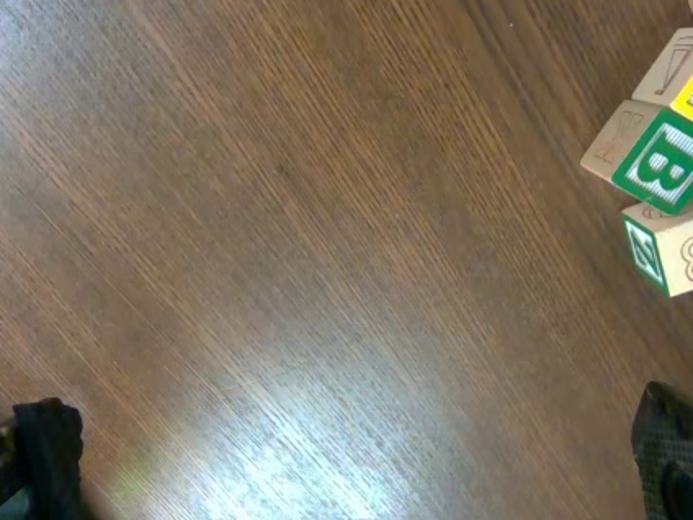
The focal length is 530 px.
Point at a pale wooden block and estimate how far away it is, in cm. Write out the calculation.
Position in the image: (631, 116)
Edges: (594, 173), (642, 103)
Span in pixels = sqrt((642 - 594)^2 + (173 - 103)^2) = 85 px
Real span ≈ 3.0 cm
Distance from the camera = focal length * real span / span in pixels = 530 * 3.0 / 85 = 18.7 cm
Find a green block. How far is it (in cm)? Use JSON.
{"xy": [672, 161], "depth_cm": 18.7}
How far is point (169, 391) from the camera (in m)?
0.27
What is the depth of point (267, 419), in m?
0.28
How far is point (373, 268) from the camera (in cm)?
24.2
